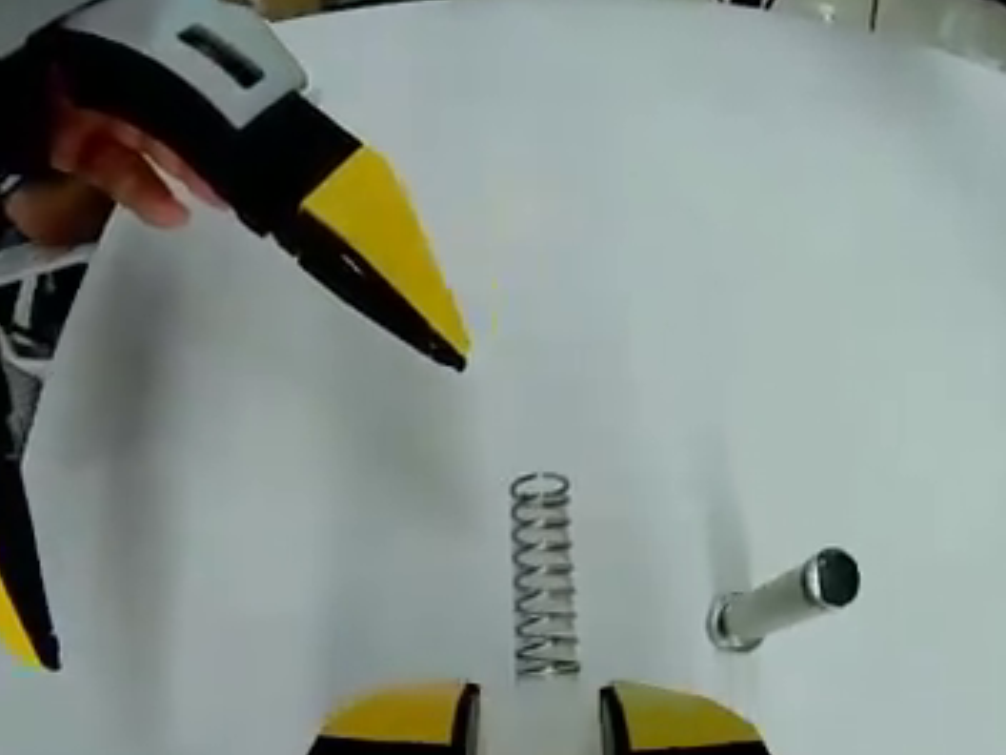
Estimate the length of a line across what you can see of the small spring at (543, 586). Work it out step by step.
Actual span: about 5.7 cm
Edge pixels: (540, 472), (547, 673)
Span in pixels = sqrt((547 - 540)^2 + (673 - 472)^2) = 201 px
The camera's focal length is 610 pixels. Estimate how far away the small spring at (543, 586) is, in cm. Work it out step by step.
Depth = focal length * actual span / span in pixels = 610 * 5.7 / 201 = 17.3 cm
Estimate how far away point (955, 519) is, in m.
0.171
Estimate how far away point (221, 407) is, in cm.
18.7
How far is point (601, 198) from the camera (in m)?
0.233
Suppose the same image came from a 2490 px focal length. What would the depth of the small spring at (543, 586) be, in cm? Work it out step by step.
Depth = focal length * actual span / span in pixels = 2490 * 5.7 / 201 = 70.6 cm
